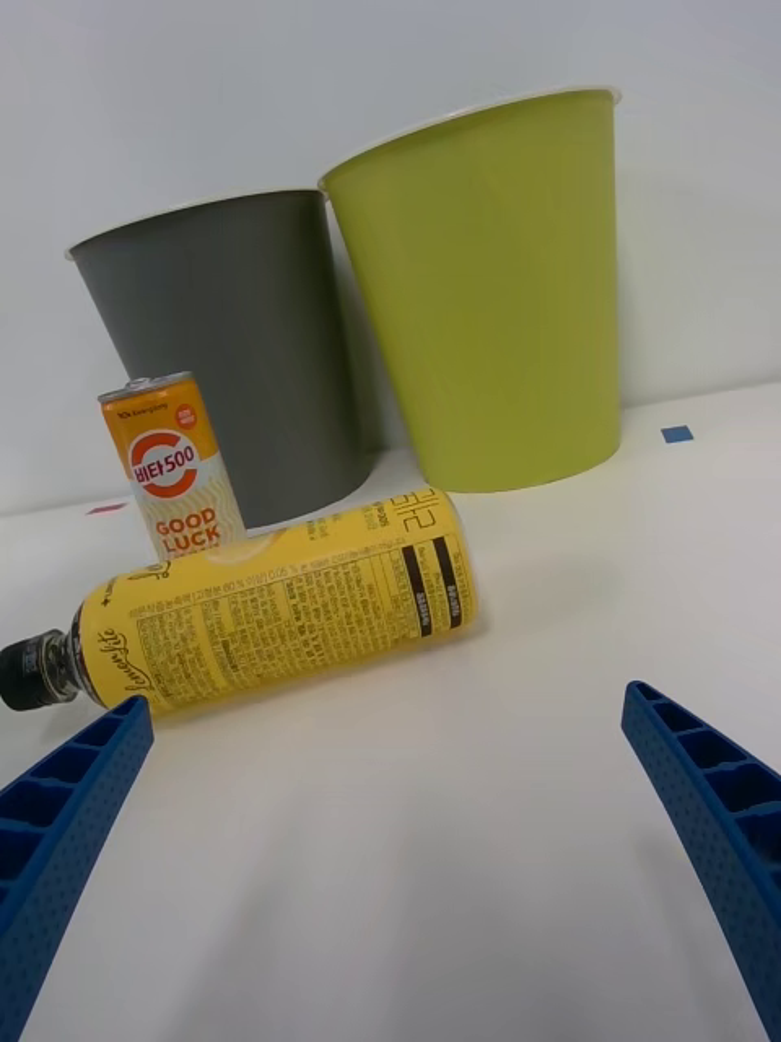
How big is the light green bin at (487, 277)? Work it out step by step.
Physical size ≈ 23.3 cm
Opposite edges: (460, 114), (586, 468)
Size in the image = √((586 - 460)² + (468 - 114)²) = 376 px
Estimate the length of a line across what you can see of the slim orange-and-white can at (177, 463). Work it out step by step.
Physical size ≈ 4.9 cm
Opposite edges: (130, 480), (217, 449)
Size in the image = √((217 - 130)² + (480 - 449)²) = 92 px
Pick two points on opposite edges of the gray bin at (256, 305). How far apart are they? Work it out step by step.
Physical size ≈ 22.9 cm
Opposite edges: (192, 205), (250, 527)
Size in the image = √((250 - 192)² + (527 - 205)²) = 327 px
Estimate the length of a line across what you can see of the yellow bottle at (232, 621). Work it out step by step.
Physical size ≈ 6.1 cm
Opposite edges: (213, 551), (252, 689)
Size in the image = √((252 - 213)² + (689 - 551)²) = 143 px
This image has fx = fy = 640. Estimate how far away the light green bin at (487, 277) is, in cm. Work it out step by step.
Distance = focal length · physical size / size in the image = 640 · 23.3 / 376 = 39.7 cm
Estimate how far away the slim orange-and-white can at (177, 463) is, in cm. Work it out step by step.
Distance = focal length · physical size / size in the image = 640 · 4.9 / 92 = 34.1 cm
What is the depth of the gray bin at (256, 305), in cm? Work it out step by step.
Distance = focal length · physical size / size in the image = 640 · 22.9 / 327 = 44.8 cm
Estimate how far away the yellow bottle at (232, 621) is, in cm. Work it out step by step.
Distance = focal length · physical size / size in the image = 640 · 6.1 / 143 = 27.3 cm
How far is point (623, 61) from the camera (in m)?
0.475
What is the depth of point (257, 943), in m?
0.171
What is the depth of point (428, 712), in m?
0.245
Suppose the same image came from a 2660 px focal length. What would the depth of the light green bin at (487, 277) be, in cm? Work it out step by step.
Distance = focal length · physical size / size in the image = 2660 · 23.3 / 376 = 164.8 cm
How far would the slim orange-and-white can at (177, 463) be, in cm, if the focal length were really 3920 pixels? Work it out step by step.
Distance = focal length · physical size / size in the image = 3920 · 4.9 / 92 = 208.8 cm
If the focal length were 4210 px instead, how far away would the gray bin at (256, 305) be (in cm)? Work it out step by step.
Distance = focal length · physical size / size in the image = 4210 · 22.9 / 327 = 294.8 cm
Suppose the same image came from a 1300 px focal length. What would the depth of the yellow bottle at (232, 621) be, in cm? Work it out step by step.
Distance = focal length · physical size / size in the image = 1300 · 6.1 / 143 = 55.5 cm
